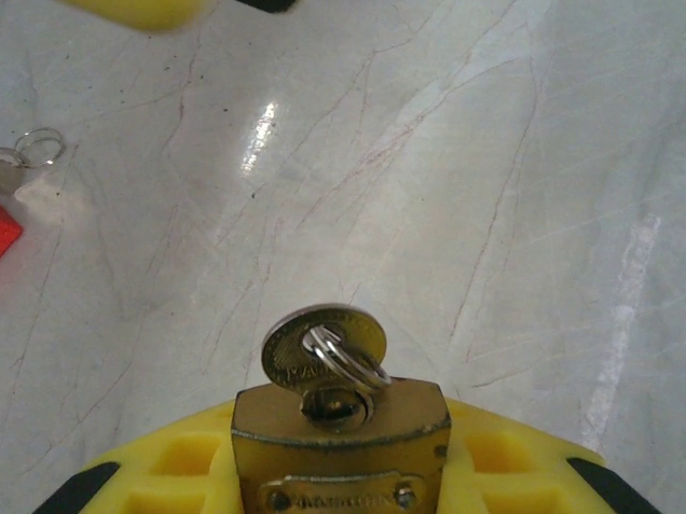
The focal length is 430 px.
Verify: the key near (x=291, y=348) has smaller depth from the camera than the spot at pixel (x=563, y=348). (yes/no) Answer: Yes.
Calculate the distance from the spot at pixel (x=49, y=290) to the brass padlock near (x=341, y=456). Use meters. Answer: 0.177 meters.
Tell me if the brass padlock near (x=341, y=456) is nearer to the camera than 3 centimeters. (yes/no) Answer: No.
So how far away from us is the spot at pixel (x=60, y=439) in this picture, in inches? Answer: 6.4 inches.
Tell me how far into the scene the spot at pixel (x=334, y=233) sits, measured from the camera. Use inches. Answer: 6.5 inches.
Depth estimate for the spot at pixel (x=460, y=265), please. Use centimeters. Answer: 15.4 centimeters.
